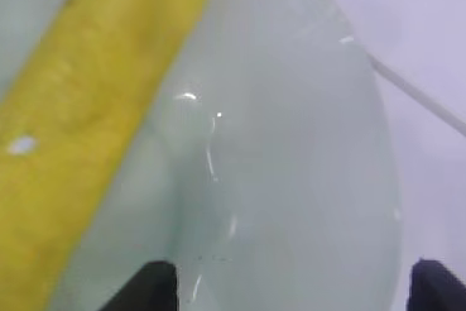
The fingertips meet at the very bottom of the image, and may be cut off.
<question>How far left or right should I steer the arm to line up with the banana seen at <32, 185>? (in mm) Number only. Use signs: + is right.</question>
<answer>-68</answer>
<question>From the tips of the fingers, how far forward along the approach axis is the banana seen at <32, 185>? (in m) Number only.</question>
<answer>0.045</answer>
